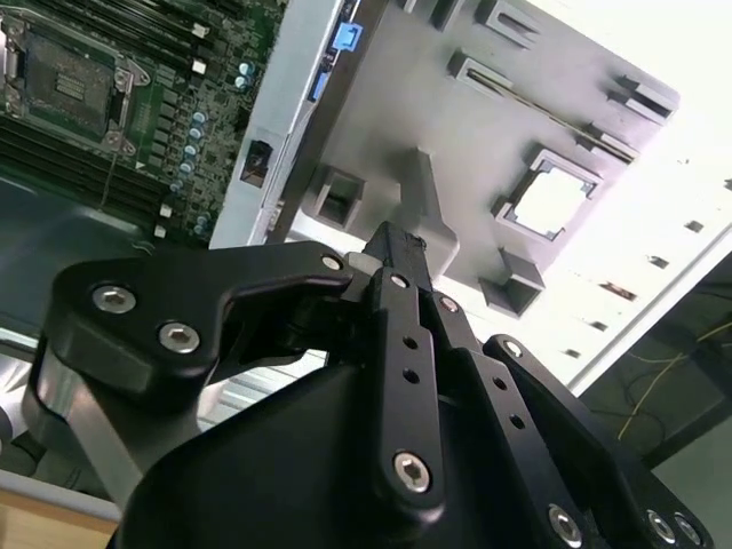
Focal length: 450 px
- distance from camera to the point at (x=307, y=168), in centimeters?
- Close to 34.9 cm.
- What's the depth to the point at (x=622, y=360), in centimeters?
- I'd say 149.2 cm.
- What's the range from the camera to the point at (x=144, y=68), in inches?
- Its depth is about 12.2 in.
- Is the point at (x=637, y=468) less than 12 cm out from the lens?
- Yep
